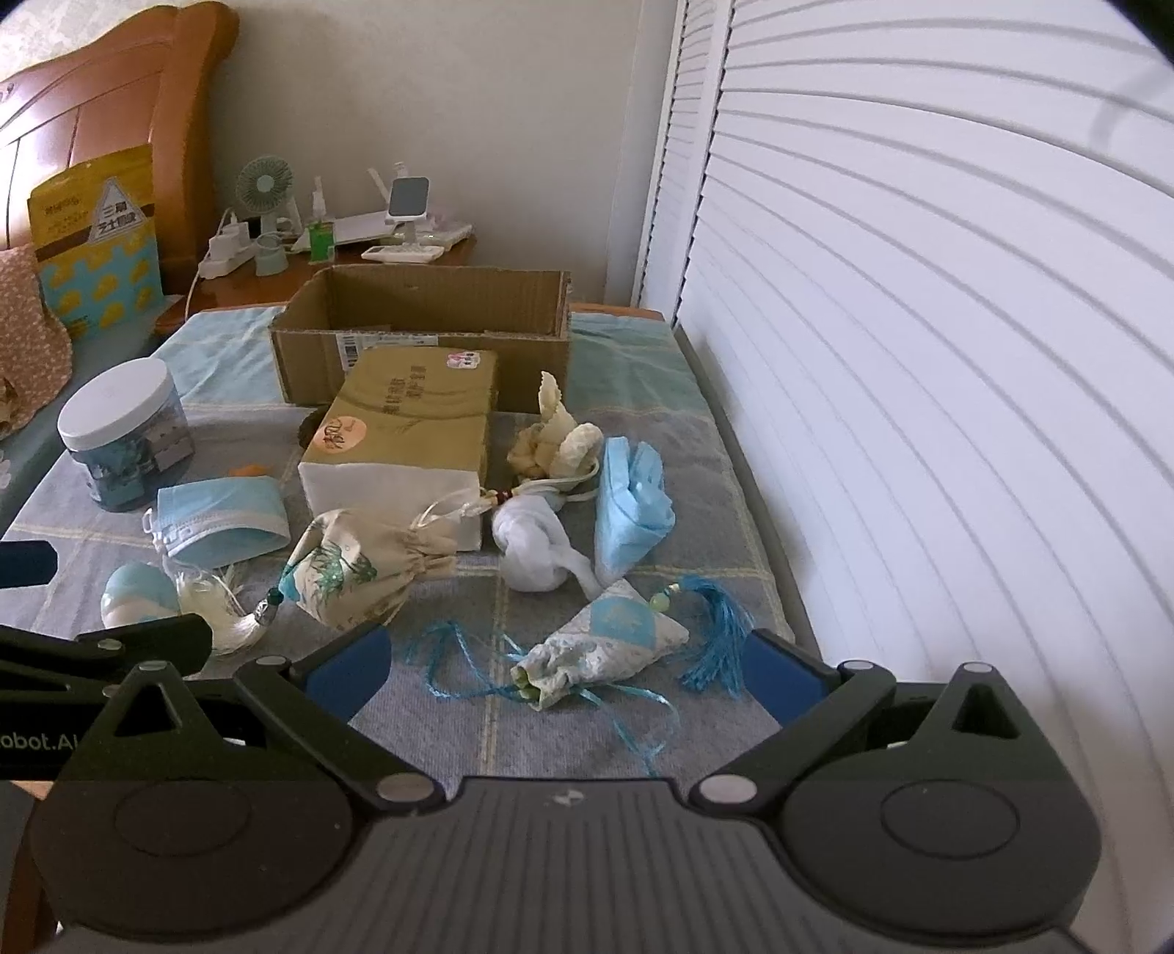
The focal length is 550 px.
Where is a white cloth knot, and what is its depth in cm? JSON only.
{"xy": [536, 547], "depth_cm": 26.0}
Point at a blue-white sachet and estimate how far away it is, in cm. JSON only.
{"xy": [607, 646], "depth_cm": 22.6}
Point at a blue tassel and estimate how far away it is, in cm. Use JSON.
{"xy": [715, 624], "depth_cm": 26.9}
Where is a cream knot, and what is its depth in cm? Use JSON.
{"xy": [557, 444], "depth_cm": 32.5}
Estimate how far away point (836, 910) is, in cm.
3.5
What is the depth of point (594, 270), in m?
1.066
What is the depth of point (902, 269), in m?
0.207
